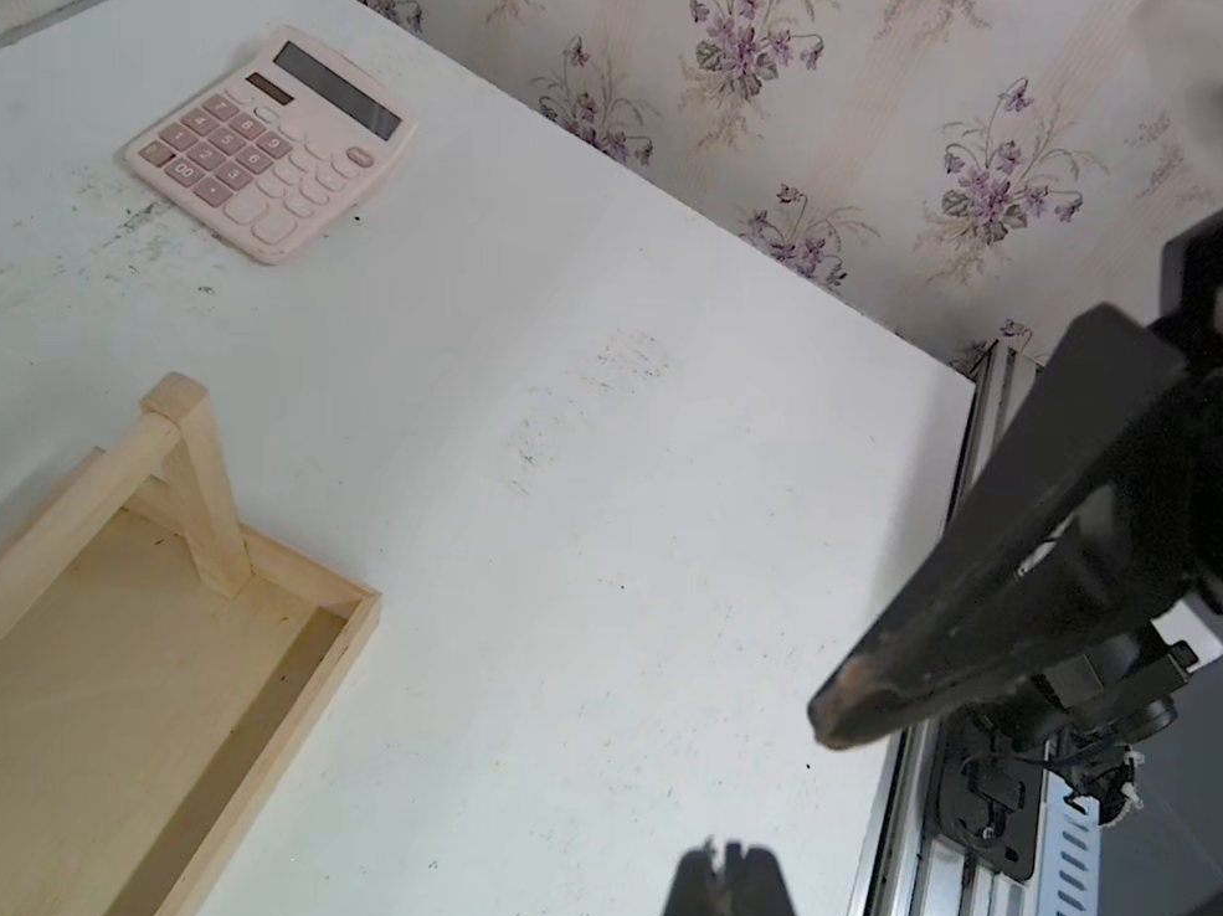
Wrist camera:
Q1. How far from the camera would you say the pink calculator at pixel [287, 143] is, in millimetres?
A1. 557 millimetres.

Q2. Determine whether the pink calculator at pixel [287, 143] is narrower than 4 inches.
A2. No.

